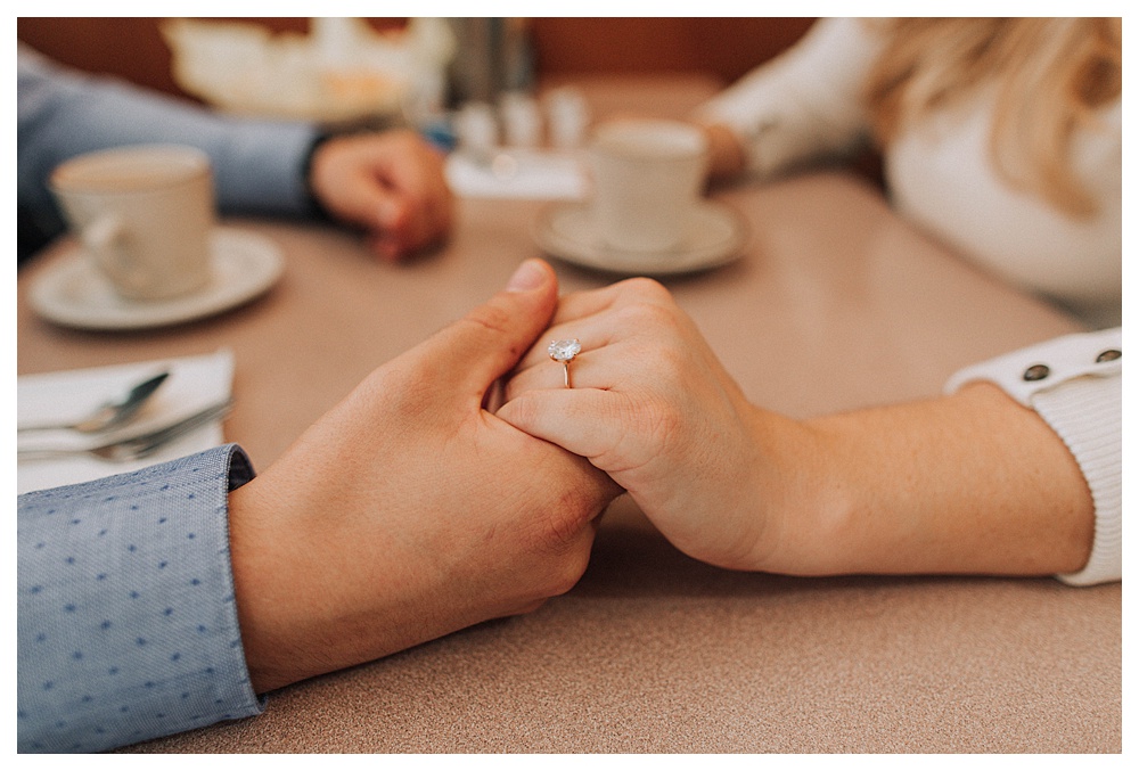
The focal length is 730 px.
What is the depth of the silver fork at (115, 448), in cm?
44.6
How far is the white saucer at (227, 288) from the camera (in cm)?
65.3
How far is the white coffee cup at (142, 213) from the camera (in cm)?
62.5
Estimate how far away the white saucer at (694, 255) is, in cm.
73.8
